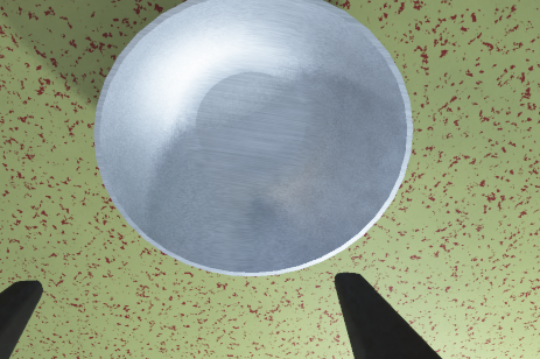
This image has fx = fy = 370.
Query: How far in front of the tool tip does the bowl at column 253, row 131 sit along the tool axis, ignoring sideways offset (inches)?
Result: 6.2 in
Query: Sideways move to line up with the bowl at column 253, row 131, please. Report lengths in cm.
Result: 2.2 cm right
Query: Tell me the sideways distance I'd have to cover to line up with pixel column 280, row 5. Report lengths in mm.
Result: 33 mm right
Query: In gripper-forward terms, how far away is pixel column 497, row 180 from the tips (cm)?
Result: 16.2 cm
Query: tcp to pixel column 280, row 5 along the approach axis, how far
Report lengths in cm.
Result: 12.4 cm
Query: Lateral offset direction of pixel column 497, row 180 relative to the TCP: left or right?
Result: right
